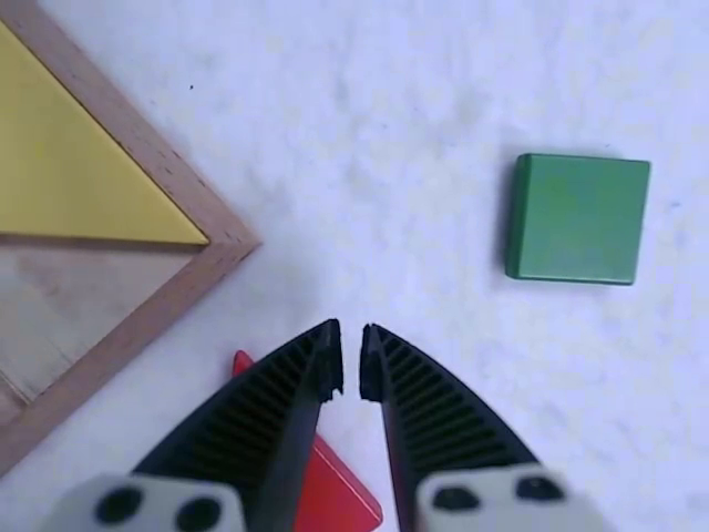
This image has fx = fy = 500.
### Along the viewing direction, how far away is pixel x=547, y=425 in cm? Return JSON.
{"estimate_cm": 15.8}

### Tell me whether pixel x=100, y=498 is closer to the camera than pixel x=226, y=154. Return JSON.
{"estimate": true}

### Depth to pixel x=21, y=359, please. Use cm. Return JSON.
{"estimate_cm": 14.6}

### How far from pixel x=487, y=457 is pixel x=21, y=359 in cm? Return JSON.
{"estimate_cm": 13.6}

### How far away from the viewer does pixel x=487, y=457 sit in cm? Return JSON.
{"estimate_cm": 8.5}

